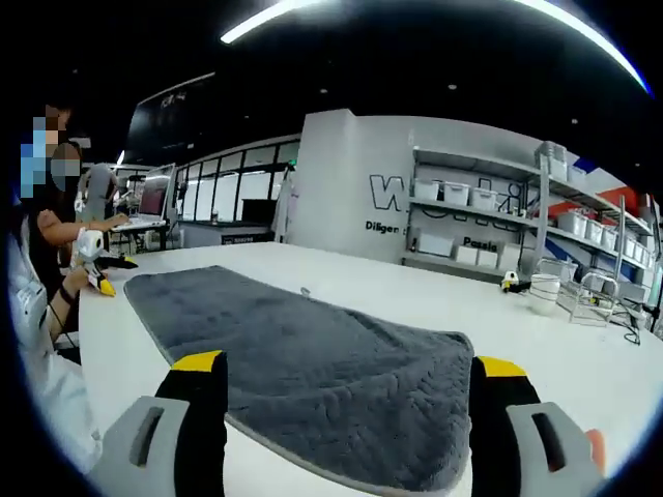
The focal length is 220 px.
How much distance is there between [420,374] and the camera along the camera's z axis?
0.245 meters

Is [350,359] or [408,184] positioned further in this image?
[408,184]

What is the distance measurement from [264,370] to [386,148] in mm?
3013

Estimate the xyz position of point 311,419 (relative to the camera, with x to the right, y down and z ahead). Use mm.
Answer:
(-31, 150, 162)

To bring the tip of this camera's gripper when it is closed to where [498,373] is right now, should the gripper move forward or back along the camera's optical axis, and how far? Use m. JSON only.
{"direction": "back", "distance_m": 0.056}

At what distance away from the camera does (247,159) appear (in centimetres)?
428.3

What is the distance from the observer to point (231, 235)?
242.9 cm

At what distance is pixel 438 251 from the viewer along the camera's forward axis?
7.484 ft

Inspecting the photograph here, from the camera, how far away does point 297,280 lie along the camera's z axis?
62.6cm

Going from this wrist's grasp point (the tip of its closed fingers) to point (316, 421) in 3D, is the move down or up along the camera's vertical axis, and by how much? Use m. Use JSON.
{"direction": "down", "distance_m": 0.095}

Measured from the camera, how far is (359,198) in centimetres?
288.2

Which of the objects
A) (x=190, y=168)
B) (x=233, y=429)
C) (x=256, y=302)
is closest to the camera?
(x=233, y=429)

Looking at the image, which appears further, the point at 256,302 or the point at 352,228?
the point at 352,228

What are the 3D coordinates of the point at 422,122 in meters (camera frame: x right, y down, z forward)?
(1.057, -1.869, 2.446)

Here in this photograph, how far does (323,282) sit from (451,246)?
6.648 feet

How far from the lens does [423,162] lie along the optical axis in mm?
2393

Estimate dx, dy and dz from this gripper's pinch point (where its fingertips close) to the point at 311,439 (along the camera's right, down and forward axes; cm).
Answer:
(-4.0, 10.0, 1.2)

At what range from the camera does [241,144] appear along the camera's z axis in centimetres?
425.9

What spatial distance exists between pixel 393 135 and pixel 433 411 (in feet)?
10.237

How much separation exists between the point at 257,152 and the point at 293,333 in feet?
16.110

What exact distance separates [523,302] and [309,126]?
3.339 m

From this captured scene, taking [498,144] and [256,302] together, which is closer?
[256,302]

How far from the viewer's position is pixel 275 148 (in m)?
3.957

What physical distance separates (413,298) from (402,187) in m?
2.382

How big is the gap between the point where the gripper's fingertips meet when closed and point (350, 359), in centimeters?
16.8

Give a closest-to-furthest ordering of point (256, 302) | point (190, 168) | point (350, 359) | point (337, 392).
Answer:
point (337, 392)
point (350, 359)
point (256, 302)
point (190, 168)

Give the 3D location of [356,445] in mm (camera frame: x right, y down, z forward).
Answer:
(10, 159, 136)
